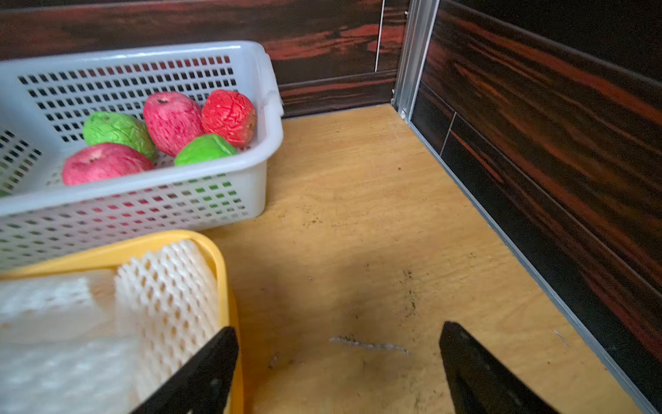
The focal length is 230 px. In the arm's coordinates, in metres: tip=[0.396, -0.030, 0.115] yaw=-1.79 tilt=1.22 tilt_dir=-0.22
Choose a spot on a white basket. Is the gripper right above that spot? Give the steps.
White basket: pixel (146, 207)
Going straight down, the gripper lands at: (336, 382)
Offset right in the picture ~ -0.156 m
Offset up in the picture ~ 0.098 m
Picture right, in the arm's axes = (cos(yaw), sin(yaw)) = (cos(-1.79), sin(-1.79)) = (-0.217, -0.976)
Picture up, in the arm's axes = (-sin(yaw), cos(yaw)) = (0.976, -0.217)
Move = offset right * picture right + offset up * picture up = -0.156 * (-0.217, -0.976) + 0.098 * (0.976, -0.217) = (0.130, 0.131) m
Goal = tip + move = (0.396, -0.030) + (0.130, 0.131) = (0.526, 0.101) m
Distance to move = sqrt(0.130**2 + 0.131**2) = 0.185 m
Lined up (within 0.02 m)? 0.185 >= 0.02, so no
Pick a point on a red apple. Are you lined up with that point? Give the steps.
Red apple: pixel (104, 161)
Going straight down, the gripper lands at: (336, 382)
Offset right in the picture ~ -0.210 m
Offset up in the picture ~ 0.140 m
Picture right, in the arm's axes = (cos(yaw), sin(yaw)) = (cos(-1.79), sin(-1.79)) = (-0.217, -0.976)
Picture up, in the arm's axes = (-sin(yaw), cos(yaw)) = (0.976, -0.217)
Move = offset right * picture right + offset up * picture up = -0.210 * (-0.217, -0.976) + 0.140 * (0.976, -0.217) = (0.182, 0.175) m
Goal = tip + move = (0.396, -0.030) + (0.182, 0.175) = (0.578, 0.145) m
Distance to move = sqrt(0.182**2 + 0.175**2) = 0.252 m
Lined up (within 0.02 m)? 0.252 >= 0.02, so no
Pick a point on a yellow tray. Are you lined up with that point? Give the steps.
Yellow tray: pixel (109, 256)
Going straight down, the gripper lands at: (336, 382)
Offset right in the picture ~ -0.166 m
Offset up in the picture ~ 0.060 m
Picture right, in the arm's axes = (cos(yaw), sin(yaw)) = (cos(-1.79), sin(-1.79)) = (-0.217, -0.976)
Picture up, in the arm's axes = (-sin(yaw), cos(yaw)) = (0.976, -0.217)
Move = offset right * picture right + offset up * picture up = -0.166 * (-0.217, -0.976) + 0.060 * (0.976, -0.217) = (0.095, 0.149) m
Goal = tip + move = (0.396, -0.030) + (0.095, 0.149) = (0.491, 0.119) m
Distance to move = sqrt(0.095**2 + 0.149**2) = 0.177 m
Lined up (within 0.02 m)? 0.177 >= 0.02, so no
